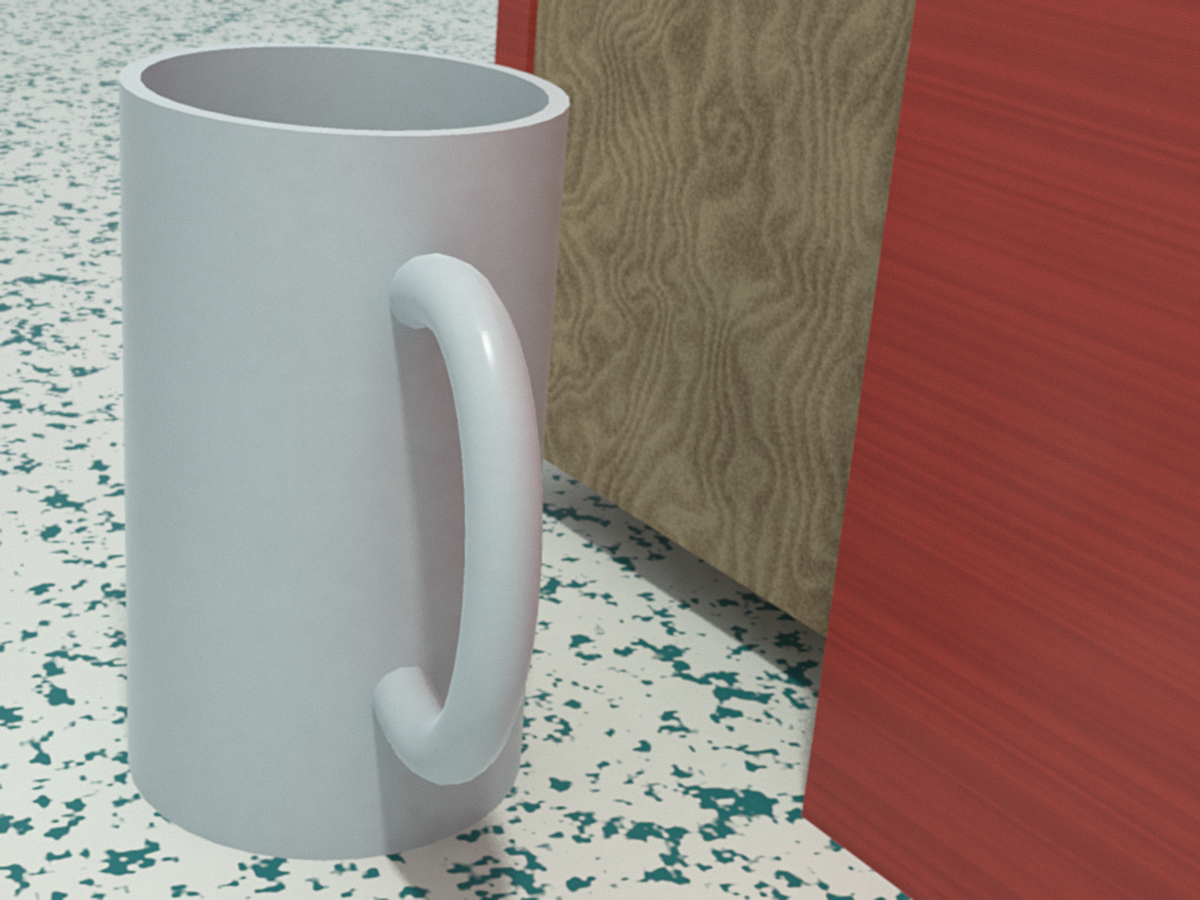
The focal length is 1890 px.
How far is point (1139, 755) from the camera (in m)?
0.252
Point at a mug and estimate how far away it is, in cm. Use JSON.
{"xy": [333, 436], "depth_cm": 26.5}
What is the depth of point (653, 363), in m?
0.371
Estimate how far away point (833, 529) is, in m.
0.335
